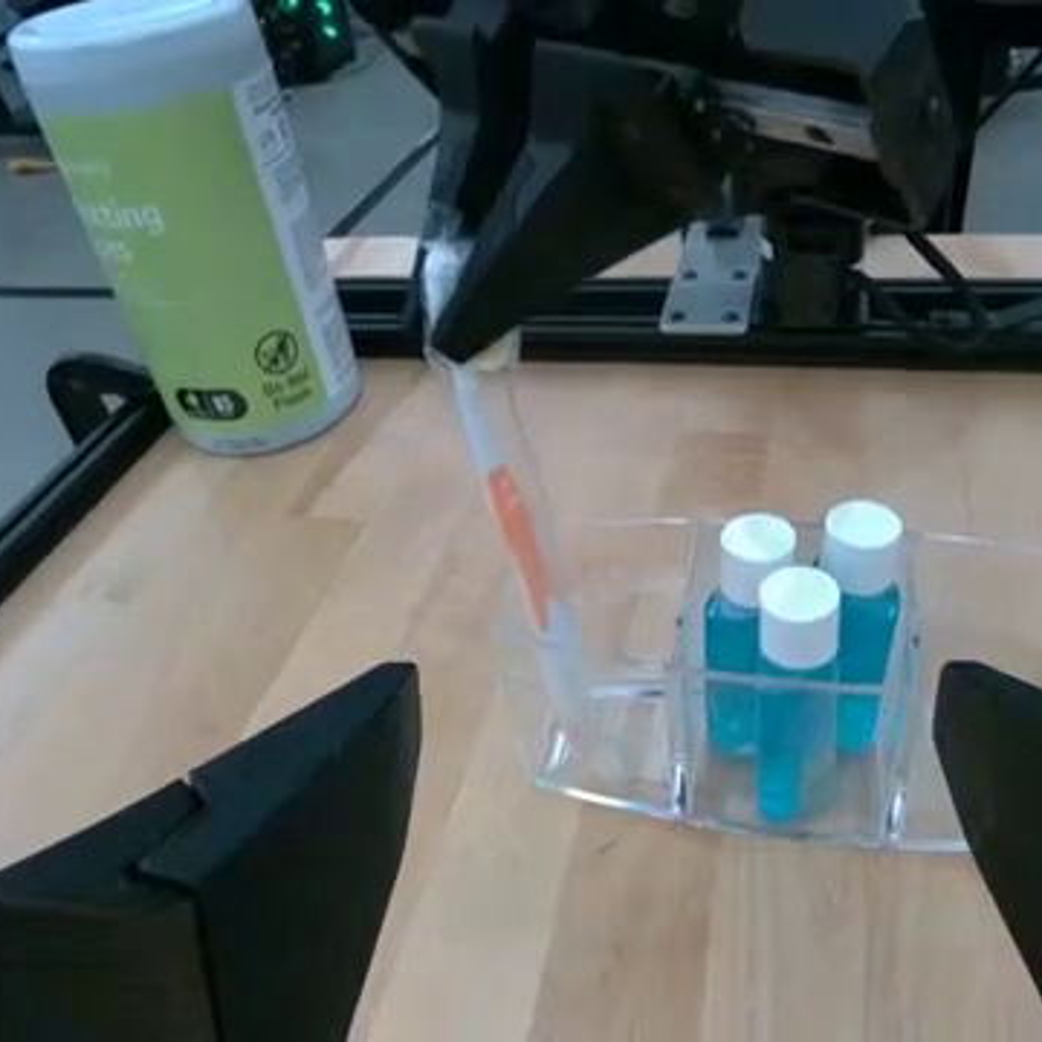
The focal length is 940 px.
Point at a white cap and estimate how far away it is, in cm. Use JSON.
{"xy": [797, 591], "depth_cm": 25.7}
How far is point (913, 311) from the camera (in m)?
0.521
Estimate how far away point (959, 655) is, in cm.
35.4
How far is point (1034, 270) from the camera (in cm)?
57.1
